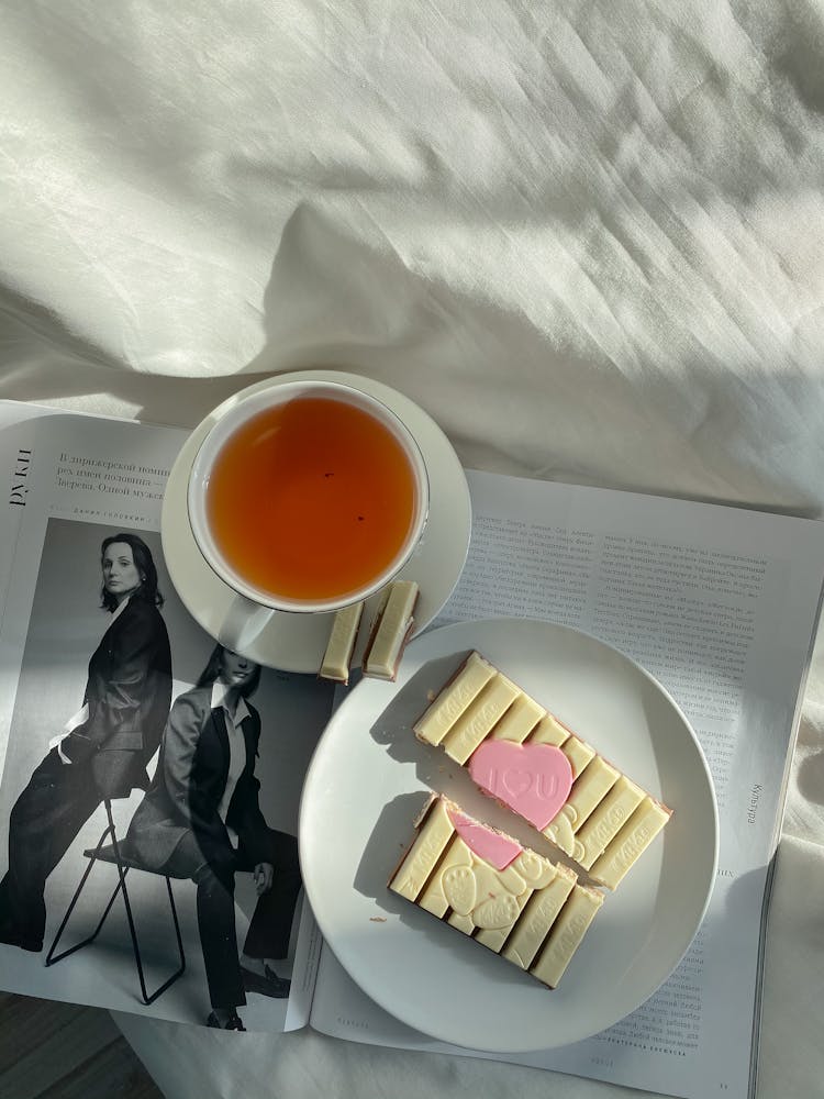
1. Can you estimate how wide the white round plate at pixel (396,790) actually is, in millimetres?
200
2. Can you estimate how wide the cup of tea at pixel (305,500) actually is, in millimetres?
102
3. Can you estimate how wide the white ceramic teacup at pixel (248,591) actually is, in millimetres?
100
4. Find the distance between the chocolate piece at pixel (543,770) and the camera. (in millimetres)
584
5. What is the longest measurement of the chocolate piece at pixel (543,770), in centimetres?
12.1
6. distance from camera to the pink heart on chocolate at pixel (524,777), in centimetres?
58.5
